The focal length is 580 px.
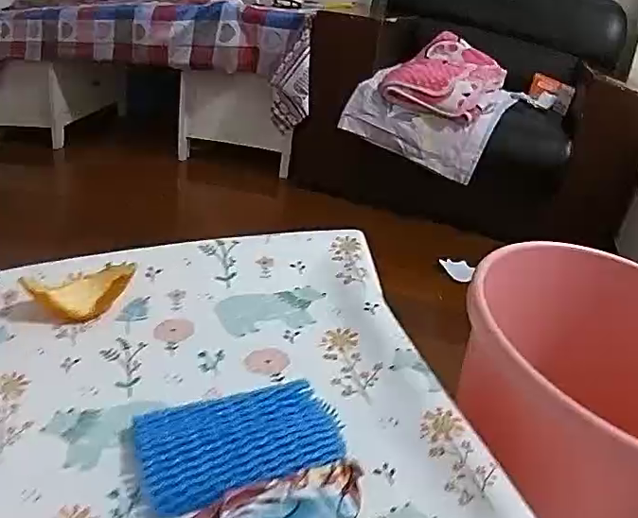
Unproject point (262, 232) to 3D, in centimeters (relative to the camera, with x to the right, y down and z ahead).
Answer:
(-14.2, -7.1, 149.4)

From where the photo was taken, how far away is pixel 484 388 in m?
0.297

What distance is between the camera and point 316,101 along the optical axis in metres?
1.583

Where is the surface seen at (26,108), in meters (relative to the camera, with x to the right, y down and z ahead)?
(-1.054, -0.618, 1.924)

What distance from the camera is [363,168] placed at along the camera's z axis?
162.4 cm

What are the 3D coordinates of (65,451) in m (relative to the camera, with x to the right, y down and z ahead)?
(-0.115, 0.079, 0.235)

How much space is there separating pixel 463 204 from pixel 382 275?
1.232ft

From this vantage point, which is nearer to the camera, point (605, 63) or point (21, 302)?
point (21, 302)

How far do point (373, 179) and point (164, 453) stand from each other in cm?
145.1

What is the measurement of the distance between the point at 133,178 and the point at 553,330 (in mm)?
1559

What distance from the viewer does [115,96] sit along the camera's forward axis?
7.238ft

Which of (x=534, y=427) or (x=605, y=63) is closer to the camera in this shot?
(x=534, y=427)

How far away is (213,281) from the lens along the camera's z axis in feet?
1.170

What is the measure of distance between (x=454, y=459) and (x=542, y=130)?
1372 mm

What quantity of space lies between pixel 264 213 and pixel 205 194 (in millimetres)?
206

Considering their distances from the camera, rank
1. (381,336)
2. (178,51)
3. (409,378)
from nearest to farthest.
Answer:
(409,378) < (381,336) < (178,51)

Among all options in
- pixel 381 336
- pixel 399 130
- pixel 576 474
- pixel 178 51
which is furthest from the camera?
pixel 178 51

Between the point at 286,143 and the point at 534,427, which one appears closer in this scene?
the point at 534,427

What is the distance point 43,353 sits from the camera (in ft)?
0.947

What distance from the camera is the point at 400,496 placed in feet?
0.761

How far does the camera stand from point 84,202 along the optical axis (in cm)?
158.4

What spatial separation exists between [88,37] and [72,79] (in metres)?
0.274

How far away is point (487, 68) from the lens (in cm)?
158.7
